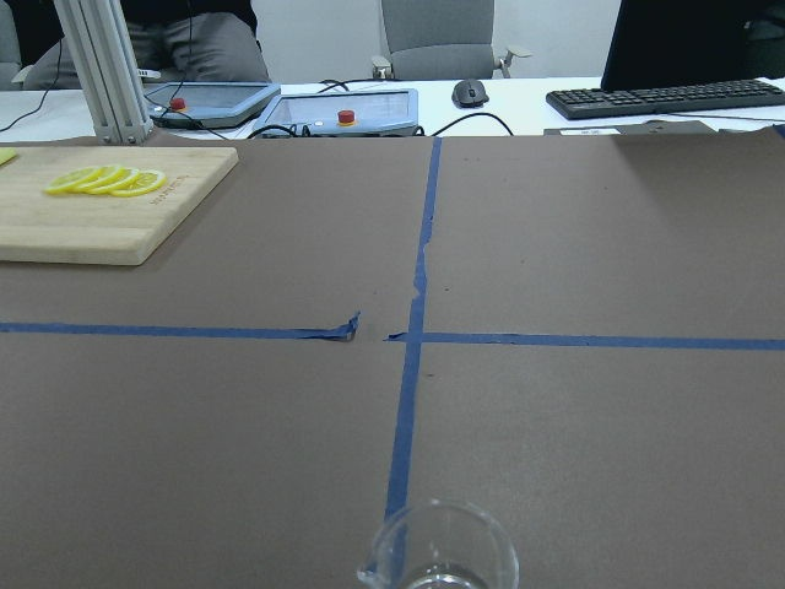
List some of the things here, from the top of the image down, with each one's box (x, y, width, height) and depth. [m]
1. gray office chair: [372, 0, 159, 80], 2.232 m
2. black computer monitor: [601, 0, 159, 91], 0.697 m
3. computer mouse: [453, 79, 36, 29], 1.159 m
4. black computer keyboard: [546, 80, 239, 39], 1.091 m
5. red button: [337, 110, 17, 15], 0.984 m
6. wooden cutting board: [0, 146, 238, 119], 0.514 m
7. yellow lemon slice: [0, 147, 17, 17], 0.660 m
8. yellow lemon slice: [69, 164, 57, 29], 0.579 m
9. yellow lemon slice: [44, 166, 58, 28], 0.575 m
10. yellow lemon slice: [83, 168, 58, 27], 0.579 m
11. yellow lemon slice: [109, 169, 58, 29], 0.580 m

